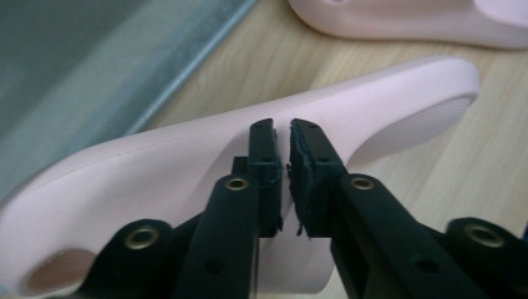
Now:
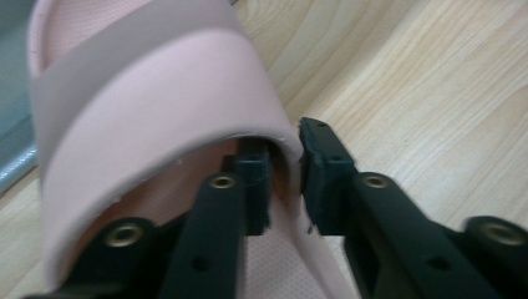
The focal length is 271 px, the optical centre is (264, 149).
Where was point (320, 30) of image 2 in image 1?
[256, 94]
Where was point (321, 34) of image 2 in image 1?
[257, 97]
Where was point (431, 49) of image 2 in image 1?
hidden
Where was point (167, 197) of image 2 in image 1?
hidden
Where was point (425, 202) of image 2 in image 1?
hidden
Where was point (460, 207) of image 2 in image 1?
hidden
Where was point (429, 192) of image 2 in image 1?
hidden
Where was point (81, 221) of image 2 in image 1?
hidden
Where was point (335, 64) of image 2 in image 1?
hidden
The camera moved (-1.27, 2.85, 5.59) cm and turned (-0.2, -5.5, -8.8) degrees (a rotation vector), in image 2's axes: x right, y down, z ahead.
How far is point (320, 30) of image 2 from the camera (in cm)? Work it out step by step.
In image 1: (256, 94)
Lens distortion: small
With the camera's turn undone = (256, 94) rotated by (0.2, 5.5, 8.8) degrees = (291, 94)
Shift in y = 94 - 30 = 64 px
Pixels from centre = 94 - 149 = -55 px
Depth = (focal length * move down - pixels from centre * move ahead) / shift = (271 * 2.85 - (-55) * 5.59) / 64 = (772.35 - (-307.45)) / 64 = 1079.8 / 64 = 16.9 cm
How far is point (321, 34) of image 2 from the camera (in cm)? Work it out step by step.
In image 1: (257, 97)
Lens distortion: small
With the camera's turn undone = (257, 97) rotated by (0.2, 5.5, 8.8) degrees = (291, 97)
Shift in y = 97 - 34 = 63 px
Pixels from centre = 97 - 149 = -52 px
Depth = (focal length * move down - pixels from centre * move ahead) / shift = (271 * 2.85 - (-52) * 5.59) / 63 = (772.35 - (-290.68)) / 63 = 1063.03 / 63 = 16.9 cm
